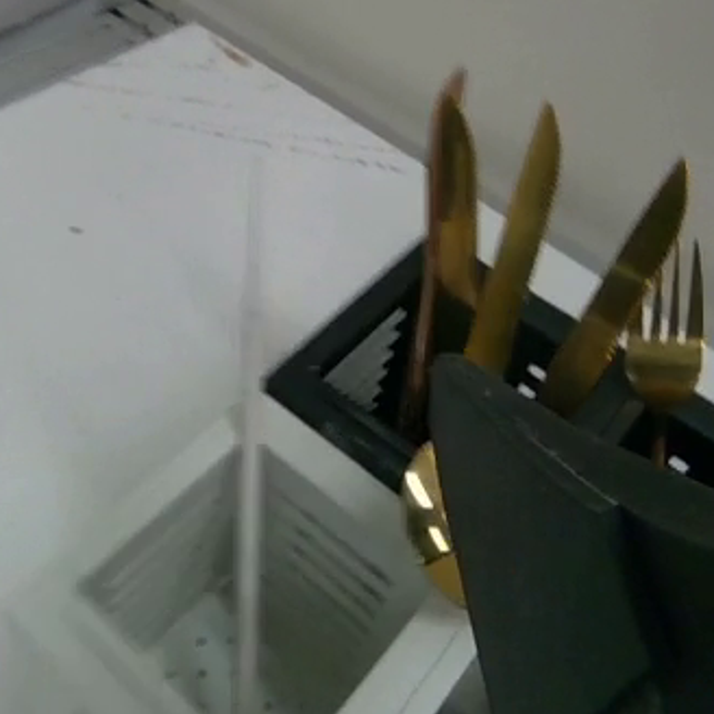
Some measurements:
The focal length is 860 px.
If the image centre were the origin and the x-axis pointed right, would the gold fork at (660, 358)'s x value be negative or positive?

positive

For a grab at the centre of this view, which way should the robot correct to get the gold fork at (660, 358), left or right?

right

